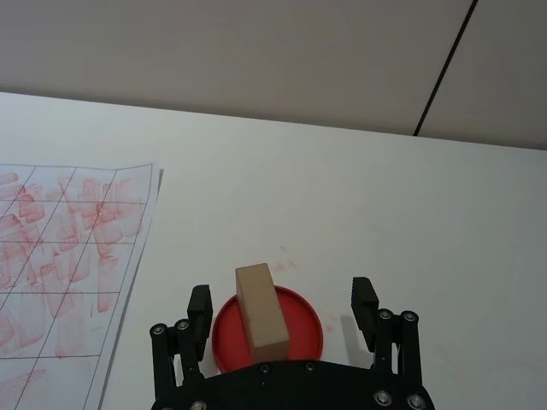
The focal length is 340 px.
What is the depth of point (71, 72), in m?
0.34
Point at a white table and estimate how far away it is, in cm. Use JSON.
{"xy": [385, 213], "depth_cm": 29.2}
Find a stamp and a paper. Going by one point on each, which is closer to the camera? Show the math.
Stamp: at (259, 312), depth ~ 16.7 cm
Paper: at (60, 248), depth ~ 23.2 cm
Comparison: 16.7 < 23.2
Closer: stamp
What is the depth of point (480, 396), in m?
0.20
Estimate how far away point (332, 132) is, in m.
0.36
